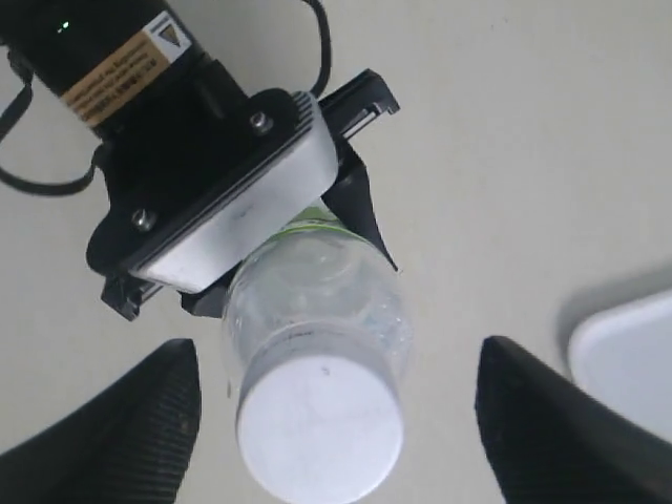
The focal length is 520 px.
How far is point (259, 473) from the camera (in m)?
0.118
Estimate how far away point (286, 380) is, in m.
0.116
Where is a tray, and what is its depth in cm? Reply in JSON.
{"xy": [630, 348], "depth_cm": 36.7}
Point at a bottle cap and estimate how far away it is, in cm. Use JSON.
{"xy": [320, 425], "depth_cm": 11.6}
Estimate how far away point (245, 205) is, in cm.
15.3
